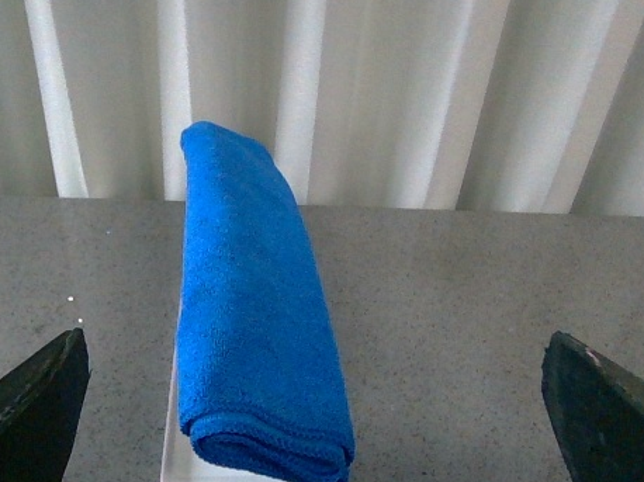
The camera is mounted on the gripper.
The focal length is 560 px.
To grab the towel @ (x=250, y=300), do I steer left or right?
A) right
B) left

B) left

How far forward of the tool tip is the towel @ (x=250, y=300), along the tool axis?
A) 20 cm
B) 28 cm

A) 20 cm

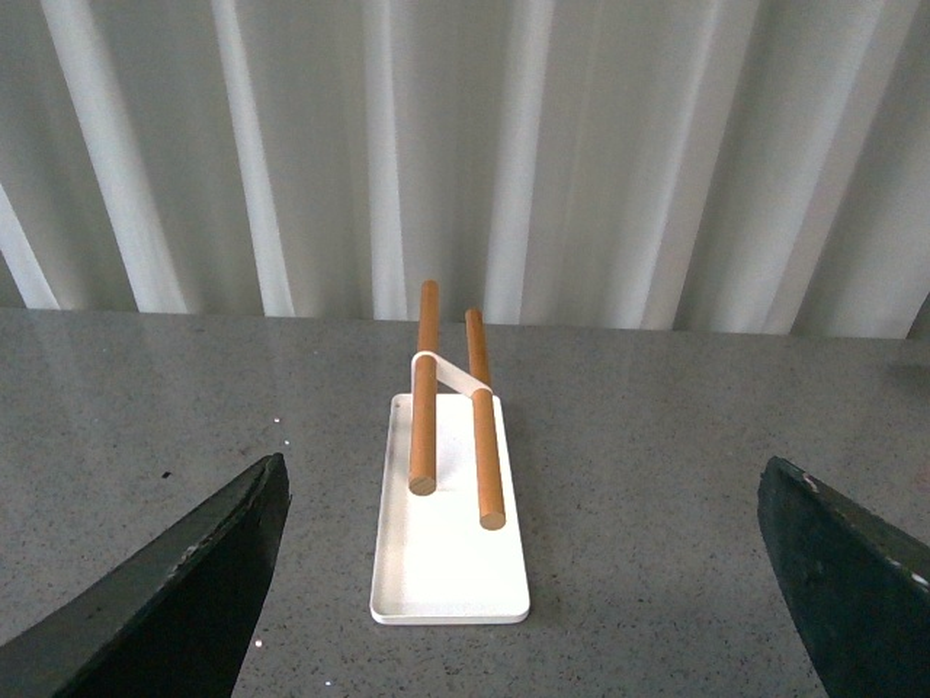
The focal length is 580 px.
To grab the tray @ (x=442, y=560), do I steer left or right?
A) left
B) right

A) left

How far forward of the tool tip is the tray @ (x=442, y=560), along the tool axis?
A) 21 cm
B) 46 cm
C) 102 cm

A) 21 cm

